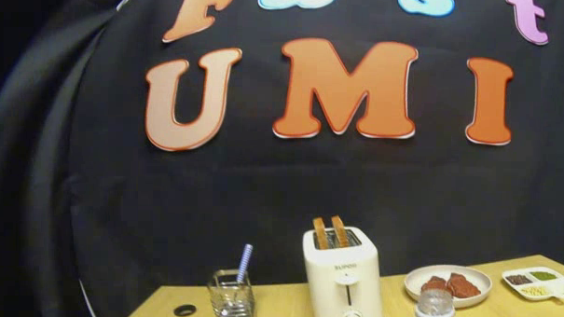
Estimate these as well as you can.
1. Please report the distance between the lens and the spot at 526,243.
61.6 cm
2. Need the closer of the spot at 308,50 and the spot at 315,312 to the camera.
the spot at 315,312
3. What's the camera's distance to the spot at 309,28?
70.4 cm
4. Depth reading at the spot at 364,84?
67.6 cm
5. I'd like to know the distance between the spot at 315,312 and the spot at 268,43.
66.2 cm
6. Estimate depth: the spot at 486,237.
62.7 cm
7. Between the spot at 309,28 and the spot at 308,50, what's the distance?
7.8 cm
